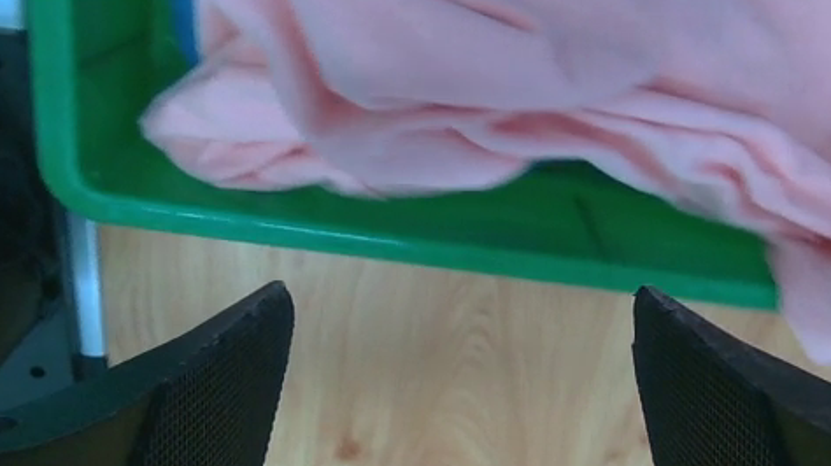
forward reach from fingertips to the pink cloth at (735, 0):
0.117m
the pink cloth L/R of the fingertips:
right
